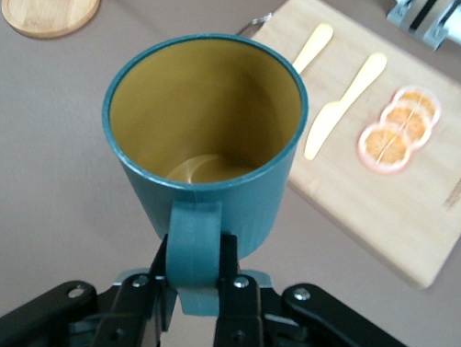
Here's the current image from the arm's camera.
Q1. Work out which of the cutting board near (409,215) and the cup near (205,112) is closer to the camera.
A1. cup

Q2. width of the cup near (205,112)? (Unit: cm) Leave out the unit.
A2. 7.3

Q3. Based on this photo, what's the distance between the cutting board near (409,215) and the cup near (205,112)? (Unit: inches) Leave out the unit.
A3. 11.2

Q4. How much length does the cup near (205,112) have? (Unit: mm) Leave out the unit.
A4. 109

